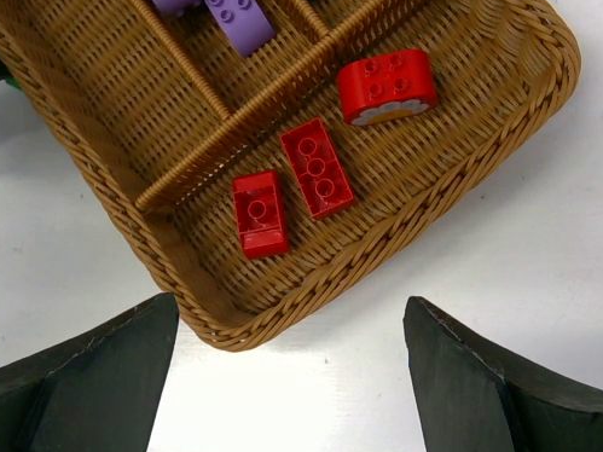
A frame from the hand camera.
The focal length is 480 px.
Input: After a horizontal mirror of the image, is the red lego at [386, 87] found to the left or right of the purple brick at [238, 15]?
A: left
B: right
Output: A
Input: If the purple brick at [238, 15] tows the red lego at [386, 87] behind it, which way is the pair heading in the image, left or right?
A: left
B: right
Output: A
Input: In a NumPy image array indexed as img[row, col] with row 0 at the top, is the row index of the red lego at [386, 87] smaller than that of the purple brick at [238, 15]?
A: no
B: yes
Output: A
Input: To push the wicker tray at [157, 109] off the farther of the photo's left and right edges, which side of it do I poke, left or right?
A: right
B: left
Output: B
